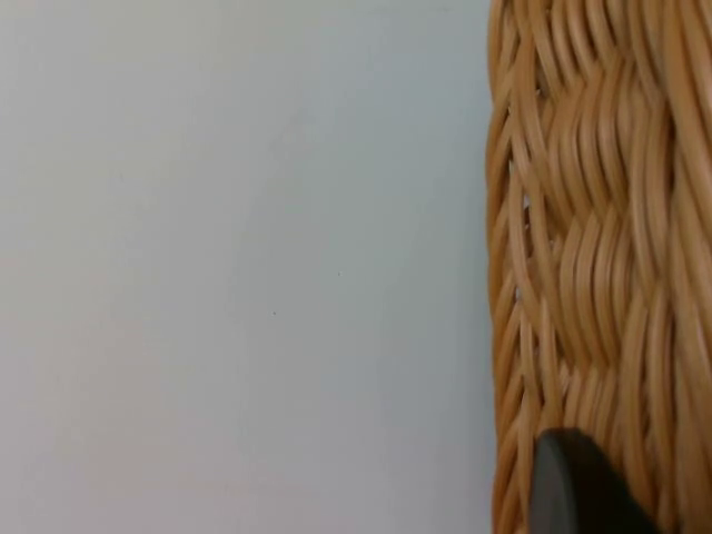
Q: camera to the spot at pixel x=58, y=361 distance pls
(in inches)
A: From the viewpoint of this photo, the spot at pixel x=58, y=361 is 8.9in away.
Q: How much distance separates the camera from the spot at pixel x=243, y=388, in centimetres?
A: The spot at pixel x=243, y=388 is at a depth of 25.6cm.
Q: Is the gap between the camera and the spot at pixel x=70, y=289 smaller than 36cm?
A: Yes.
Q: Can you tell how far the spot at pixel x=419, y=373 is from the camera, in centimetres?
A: The z-distance from the camera to the spot at pixel x=419, y=373 is 29.4cm.
